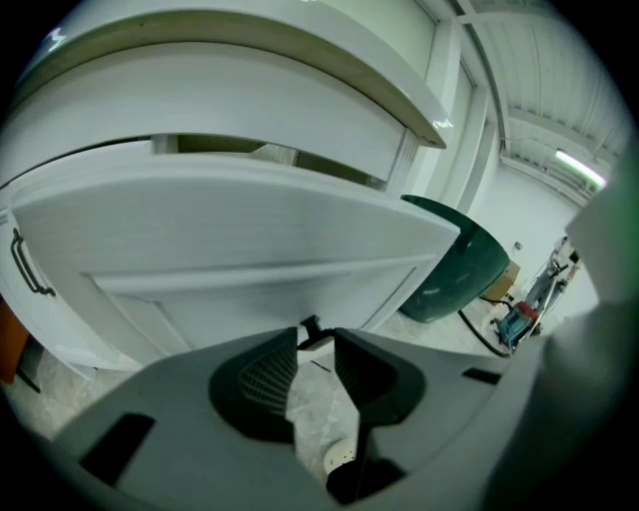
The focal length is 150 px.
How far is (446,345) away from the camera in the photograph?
695 millimetres

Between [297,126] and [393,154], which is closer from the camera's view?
[297,126]

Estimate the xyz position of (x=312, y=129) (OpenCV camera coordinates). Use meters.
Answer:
(-0.005, -0.127, 0.125)

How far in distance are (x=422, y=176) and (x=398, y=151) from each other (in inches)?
41.27

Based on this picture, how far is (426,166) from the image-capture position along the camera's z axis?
85.0 cm

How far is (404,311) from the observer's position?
861mm

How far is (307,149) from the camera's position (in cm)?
13.8

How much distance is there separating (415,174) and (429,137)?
3.199 ft

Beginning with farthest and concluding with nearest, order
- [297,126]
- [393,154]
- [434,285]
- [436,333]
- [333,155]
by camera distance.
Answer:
[436,333] > [434,285] > [393,154] > [333,155] > [297,126]

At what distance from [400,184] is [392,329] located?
816mm

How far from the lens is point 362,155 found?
0.546ft

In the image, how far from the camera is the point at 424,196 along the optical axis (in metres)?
1.28

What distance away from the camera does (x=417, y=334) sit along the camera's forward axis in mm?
749

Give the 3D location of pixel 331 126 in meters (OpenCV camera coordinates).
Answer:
(0.016, -0.137, 0.130)

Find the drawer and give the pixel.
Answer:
(251, 235)

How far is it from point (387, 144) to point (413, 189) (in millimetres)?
1022

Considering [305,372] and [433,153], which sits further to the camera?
[433,153]

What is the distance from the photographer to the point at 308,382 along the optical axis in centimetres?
46.7
